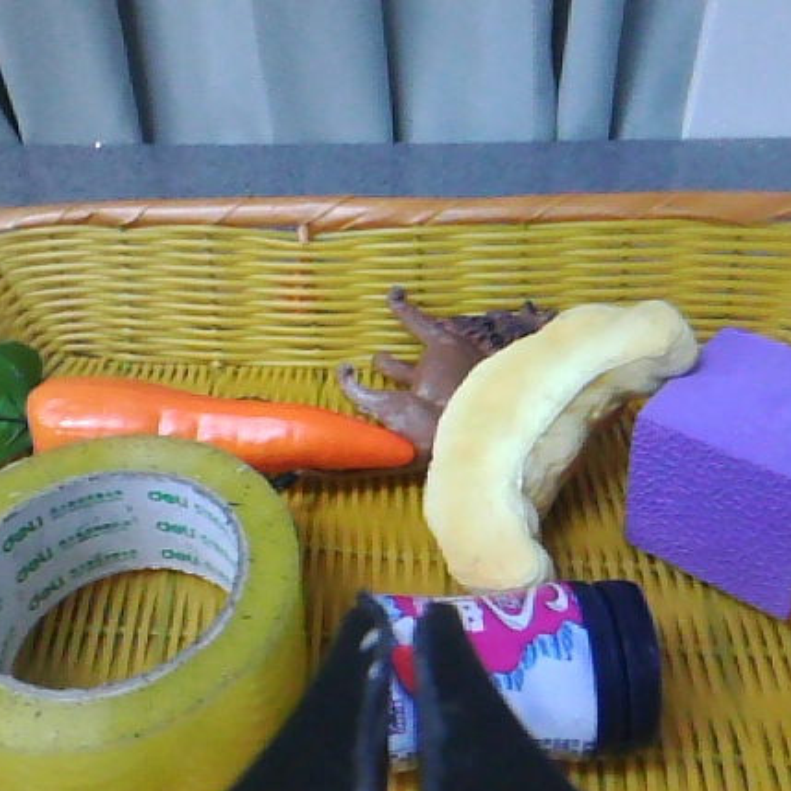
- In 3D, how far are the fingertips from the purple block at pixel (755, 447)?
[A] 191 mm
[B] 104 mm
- A
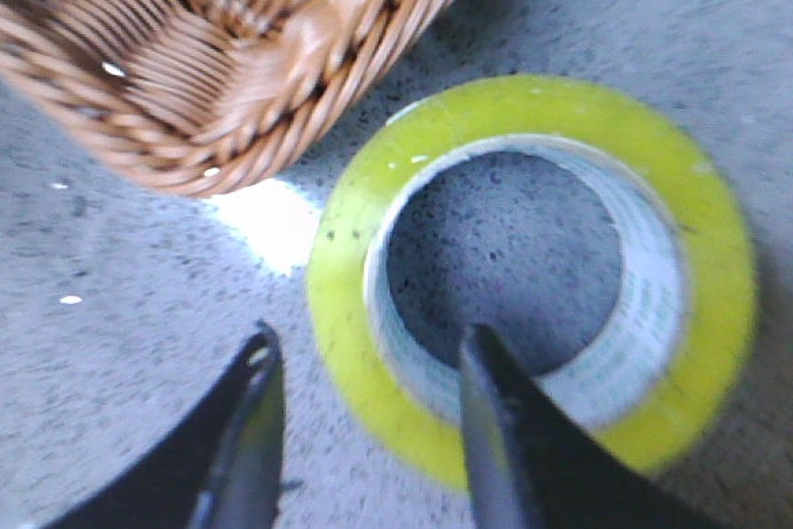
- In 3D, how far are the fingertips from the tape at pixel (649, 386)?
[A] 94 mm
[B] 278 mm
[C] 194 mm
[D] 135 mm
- A
